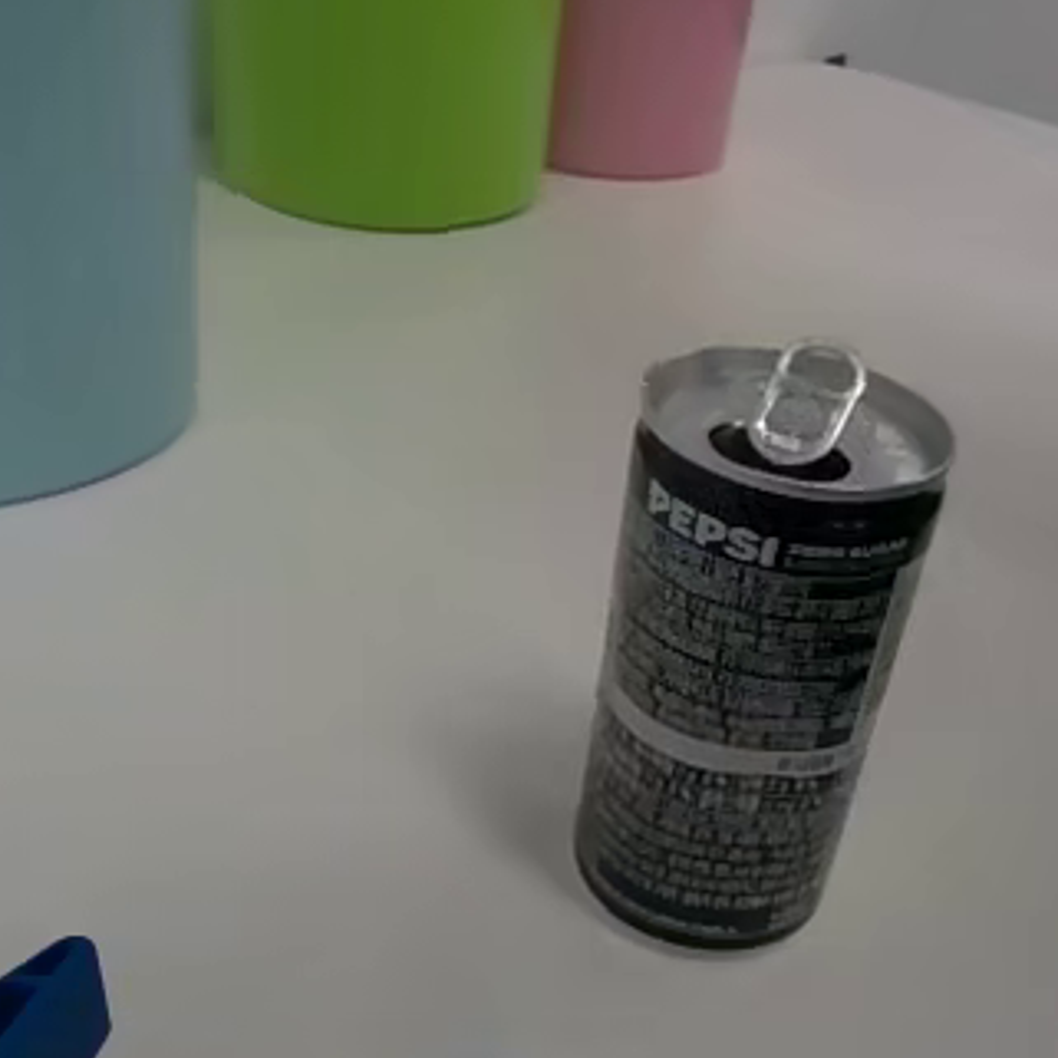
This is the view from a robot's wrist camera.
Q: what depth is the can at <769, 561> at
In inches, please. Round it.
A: ~8in.
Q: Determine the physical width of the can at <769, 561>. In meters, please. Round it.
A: ~0.05m.
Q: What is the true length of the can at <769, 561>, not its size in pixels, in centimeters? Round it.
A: ~11cm.
